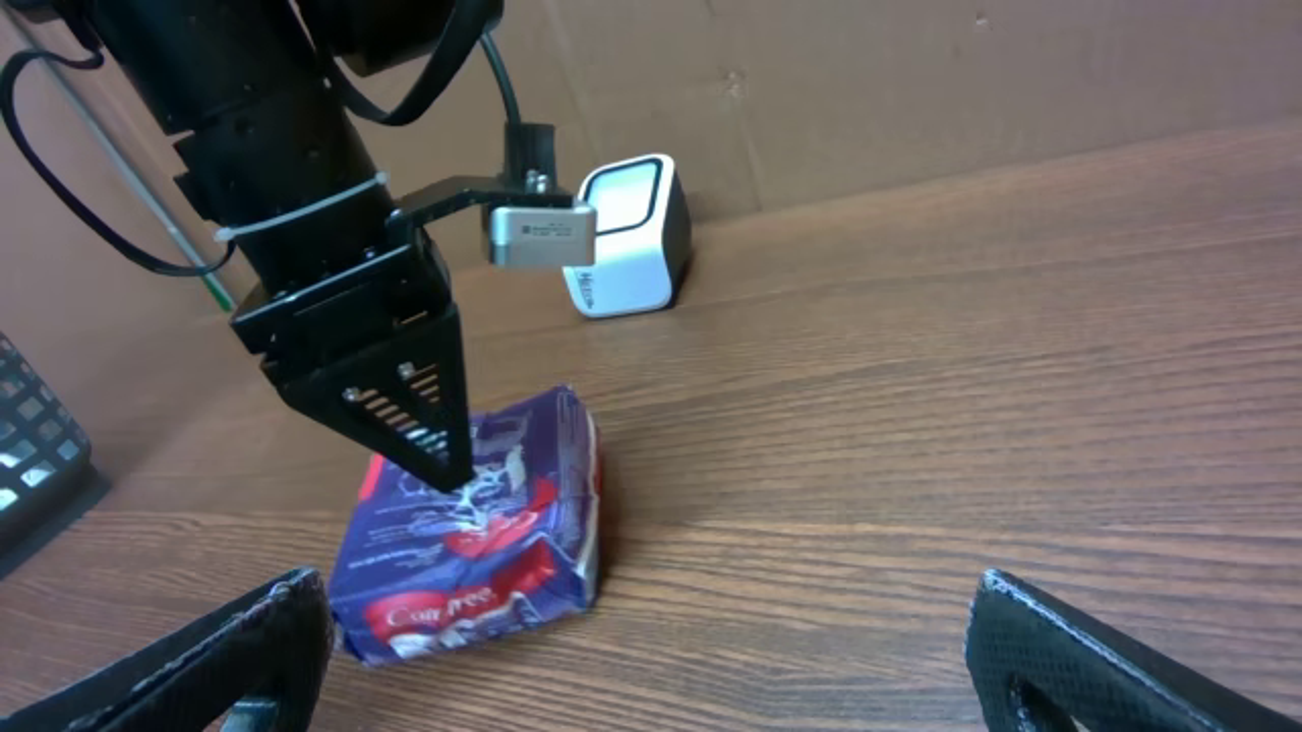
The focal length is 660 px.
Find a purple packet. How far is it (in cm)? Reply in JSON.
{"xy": [468, 562], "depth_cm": 28.3}
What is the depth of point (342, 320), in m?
0.232
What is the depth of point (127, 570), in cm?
47.7
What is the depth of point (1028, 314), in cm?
38.4
